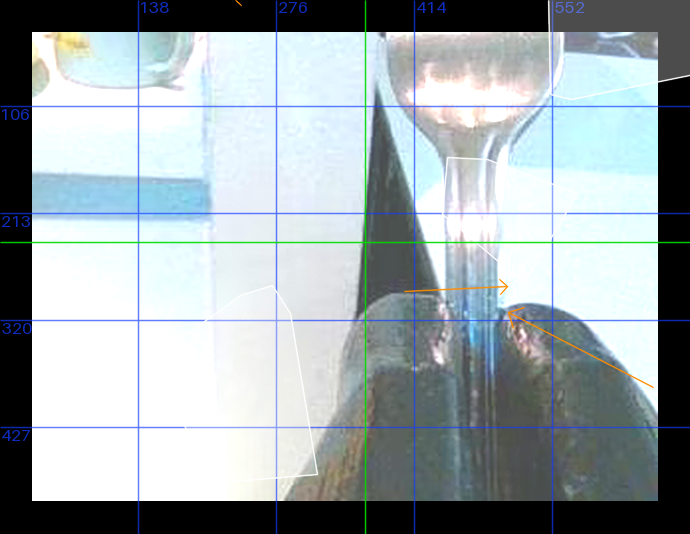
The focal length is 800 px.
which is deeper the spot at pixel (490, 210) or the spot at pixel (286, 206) the spot at pixel (286, 206)
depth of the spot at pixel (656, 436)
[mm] approximately 65 mm
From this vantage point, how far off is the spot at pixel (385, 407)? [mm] approximately 70 mm
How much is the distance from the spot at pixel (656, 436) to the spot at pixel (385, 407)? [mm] approximately 23 mm
